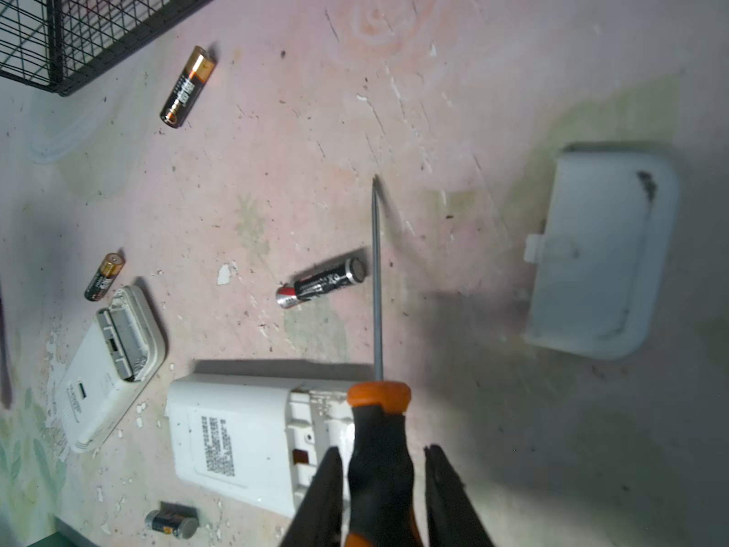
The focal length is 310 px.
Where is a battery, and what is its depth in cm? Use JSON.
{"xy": [201, 63], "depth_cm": 16.2}
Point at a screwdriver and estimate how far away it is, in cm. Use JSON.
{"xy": [380, 464], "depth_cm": 7.8}
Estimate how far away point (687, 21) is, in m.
0.082
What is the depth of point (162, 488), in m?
0.205
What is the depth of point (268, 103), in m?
0.150
